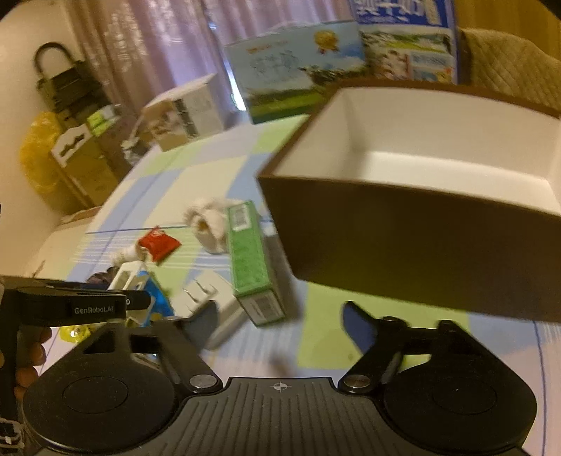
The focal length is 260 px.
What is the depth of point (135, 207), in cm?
46.3
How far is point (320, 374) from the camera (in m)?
0.188
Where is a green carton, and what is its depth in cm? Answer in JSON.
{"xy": [254, 282], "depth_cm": 19.7}
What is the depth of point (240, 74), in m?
0.472
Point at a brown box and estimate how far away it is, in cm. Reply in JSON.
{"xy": [419, 192], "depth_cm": 12.6}
